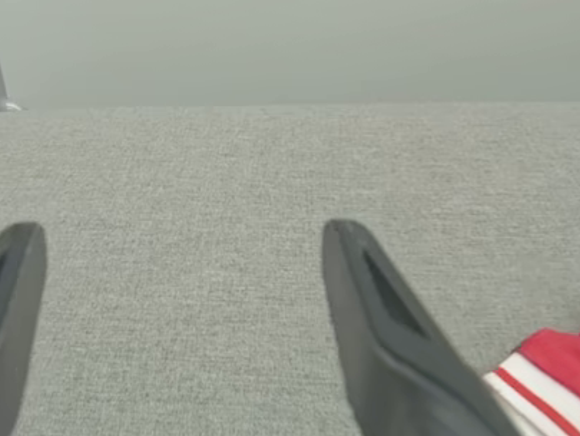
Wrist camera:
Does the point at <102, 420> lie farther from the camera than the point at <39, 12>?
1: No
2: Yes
1
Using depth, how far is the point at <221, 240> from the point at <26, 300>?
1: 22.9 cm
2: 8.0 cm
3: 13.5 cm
1
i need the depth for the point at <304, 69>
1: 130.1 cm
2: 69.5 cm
2
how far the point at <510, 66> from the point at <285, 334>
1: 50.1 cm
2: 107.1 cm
1
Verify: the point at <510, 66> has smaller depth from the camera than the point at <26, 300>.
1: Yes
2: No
2
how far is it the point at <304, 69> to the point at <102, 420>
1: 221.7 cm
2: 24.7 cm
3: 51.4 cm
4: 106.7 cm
3
